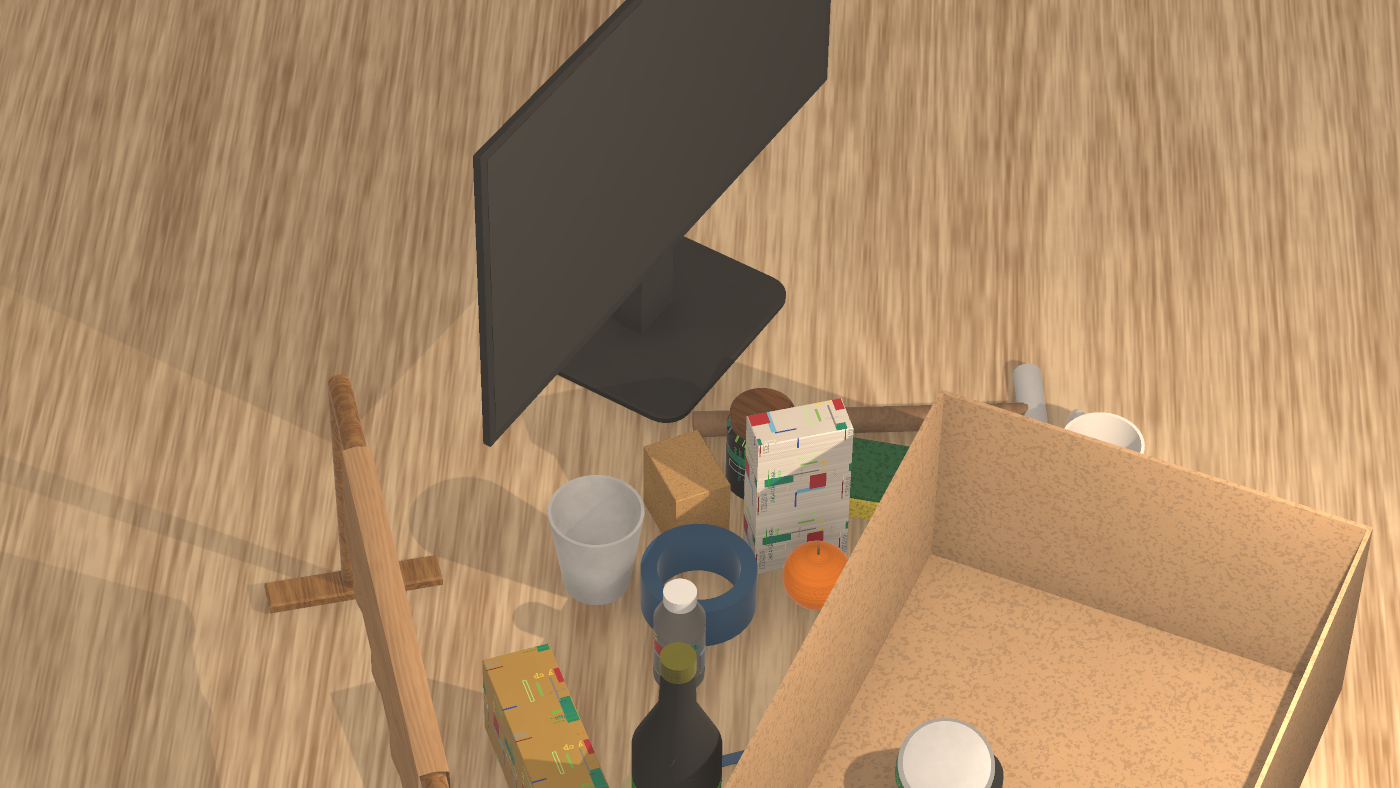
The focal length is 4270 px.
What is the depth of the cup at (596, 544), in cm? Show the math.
Real size ~ 11.8 cm
Edges: (596, 475), (596, 604)
Apparent size = 604 - 475 = 129 px
Distance from the camera = focal length * real size / apparent size = 4270 * 11.8 / 129 = 390.6 cm
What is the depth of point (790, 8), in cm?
408.1
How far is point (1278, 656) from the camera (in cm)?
384.3
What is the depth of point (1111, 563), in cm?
384.9
